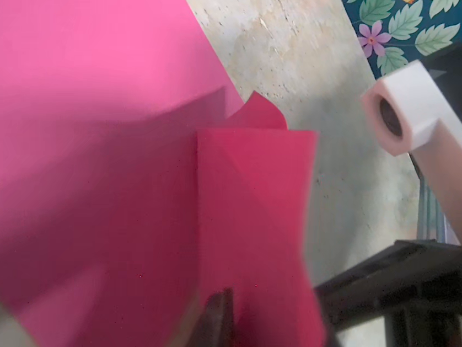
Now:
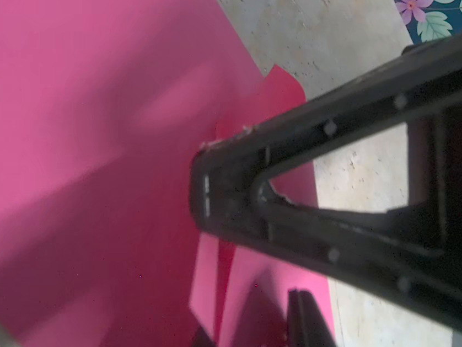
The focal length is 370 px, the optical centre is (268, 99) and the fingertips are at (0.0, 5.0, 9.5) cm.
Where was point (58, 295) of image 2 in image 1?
[51, 276]
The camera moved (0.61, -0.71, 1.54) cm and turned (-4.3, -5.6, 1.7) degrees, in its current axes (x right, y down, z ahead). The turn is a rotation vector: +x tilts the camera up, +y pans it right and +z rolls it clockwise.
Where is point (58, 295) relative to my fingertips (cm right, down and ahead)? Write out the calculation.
Same point in image 1: (51, 276)
Lens distortion: small
Without the rotation = (51, 276) rotated by (4.3, 5.6, -1.7) degrees = (107, 241)
Disparity in y = 241 - 295 = -54 px
Pixels from centre = 241 - 99 = 142 px
Depth = (focal length * move down - pixels from centre * move ahead) / disparity = (370 * (-0.71) - 142 * 1.54) / (-54) = (-262.7 - 218.68) / (-54) = -481.38 / (-54) = 8.9 cm
Right of the camera ≈ -5.1 cm
Down from the camera ≈ 4.4 cm
From the fingertips = (right, down, depth) - fingertips = (-5.1, 4.4, 8.9) - (0.0, 5.0, 9.5) = (-5.1, -0.6, -0.6) cm
Between the fingers? no
